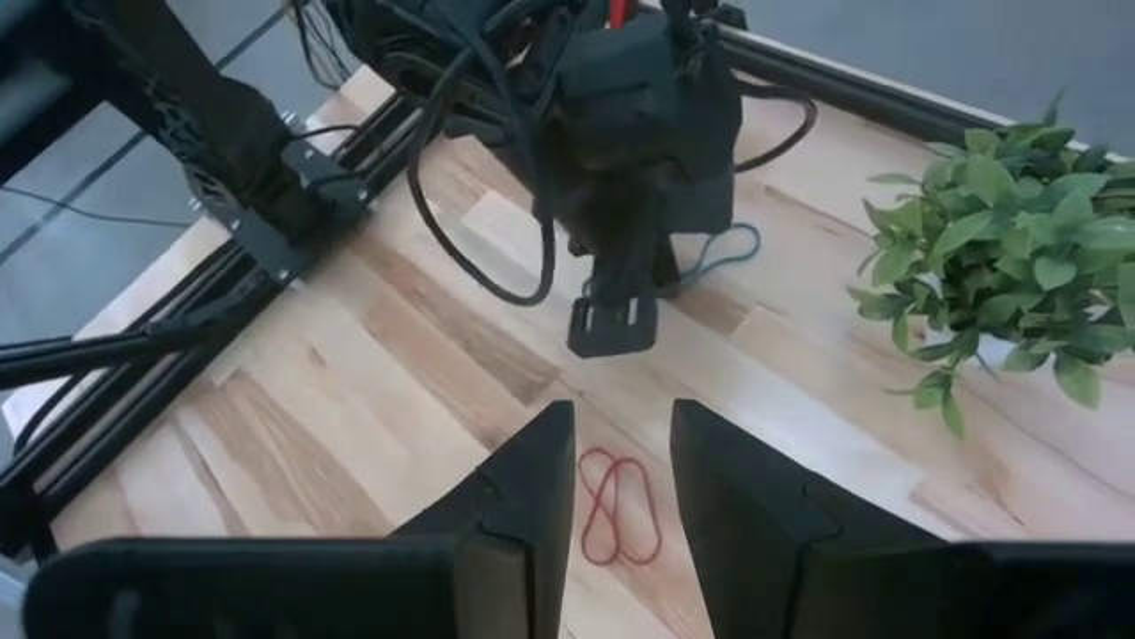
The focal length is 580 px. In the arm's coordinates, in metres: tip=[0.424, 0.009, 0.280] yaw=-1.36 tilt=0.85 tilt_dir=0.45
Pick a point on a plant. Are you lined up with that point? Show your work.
Plant: pixel (1002, 258)
Going straight down, the gripper lands at: (712, 552)
Gap right in the picture ≈ 0.148 m
Gap up in the picture ≈ 0.108 m
Picture right, in the arm's axes = (cos(yaw), sin(yaw)) = (cos(-1.36), sin(-1.36)) = (0.209, -0.978)
Picture up, in the arm's axes = (-sin(yaw), cos(yaw)) = (0.978, 0.209)
Move = gap right · picture right + gap up · picture up = 0.148 · (0.209, -0.978) + 0.108 · (0.978, 0.209) = (0.137, -0.122) m
Goal = tip + move = (0.424, 0.009) + (0.137, -0.122) = (0.561, -0.113) m
Length of the move = √(0.137² + (-0.122)²) = 0.183 m
Lined up (within 0.02 m)? 0.183 ≥ 0.02, so no
